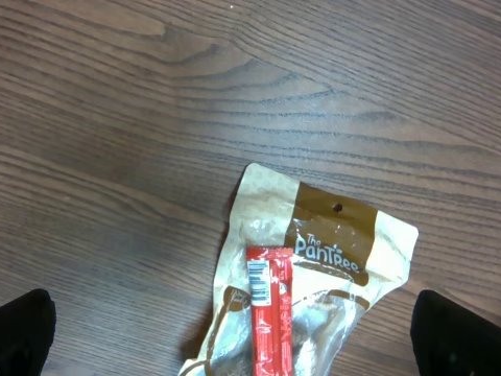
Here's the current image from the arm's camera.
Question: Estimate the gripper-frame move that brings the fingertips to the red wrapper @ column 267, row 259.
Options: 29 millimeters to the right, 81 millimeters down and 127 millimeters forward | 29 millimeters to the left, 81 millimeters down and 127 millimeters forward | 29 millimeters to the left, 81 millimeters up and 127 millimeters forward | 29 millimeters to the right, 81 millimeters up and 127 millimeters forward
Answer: 29 millimeters to the right, 81 millimeters down and 127 millimeters forward

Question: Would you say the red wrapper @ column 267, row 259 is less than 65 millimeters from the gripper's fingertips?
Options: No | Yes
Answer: No

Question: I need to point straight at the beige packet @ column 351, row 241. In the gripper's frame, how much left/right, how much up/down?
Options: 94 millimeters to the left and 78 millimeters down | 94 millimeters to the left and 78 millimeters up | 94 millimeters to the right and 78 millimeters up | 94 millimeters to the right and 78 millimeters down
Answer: 94 millimeters to the right and 78 millimeters down

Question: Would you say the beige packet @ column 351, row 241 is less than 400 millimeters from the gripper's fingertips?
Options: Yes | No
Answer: Yes

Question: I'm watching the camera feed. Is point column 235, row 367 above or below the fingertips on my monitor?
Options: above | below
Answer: below

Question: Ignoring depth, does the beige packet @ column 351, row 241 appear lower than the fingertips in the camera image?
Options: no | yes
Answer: no

